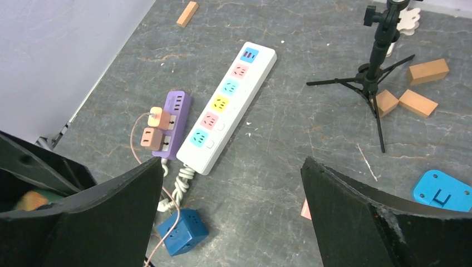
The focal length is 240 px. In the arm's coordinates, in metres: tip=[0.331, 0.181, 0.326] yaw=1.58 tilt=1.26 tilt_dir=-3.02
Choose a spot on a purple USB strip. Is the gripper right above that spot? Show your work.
Purple USB strip: pixel (179, 99)
Where the gripper would land: (293, 201)
Gap right in the image ≈ -0.235 m
Gap up in the image ≈ 0.230 m
Image right, in the arm's axes = (cos(yaw), sin(yaw)) = (cos(1.58), sin(1.58)) = (-0.009, 1.000)
Image up, in the arm's axes = (-sin(yaw), cos(yaw)) = (-1.000, -0.009)
Move = gap right × image right + gap up × image up = -0.235 × (-0.009, 1.000) + 0.230 × (-1.000, -0.009) = (-0.228, -0.237) m
Goal = tip + move = (0.331, 0.181) + (-0.228, -0.237) = (0.103, -0.056) m
Length of the move = √((-0.228)² + (-0.237)²) = 0.329 m
Lined up (within 0.02 m)? 0.329 ≥ 0.02, so no
